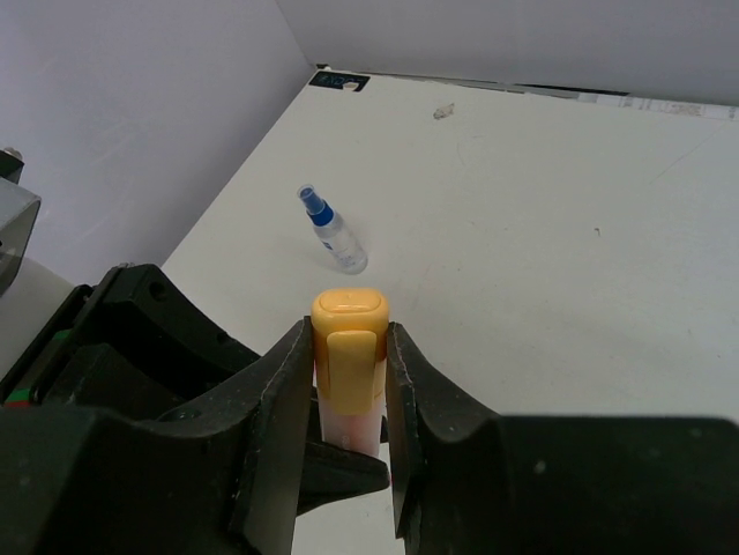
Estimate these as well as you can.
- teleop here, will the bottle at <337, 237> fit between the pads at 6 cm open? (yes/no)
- yes
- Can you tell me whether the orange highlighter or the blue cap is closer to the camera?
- the orange highlighter
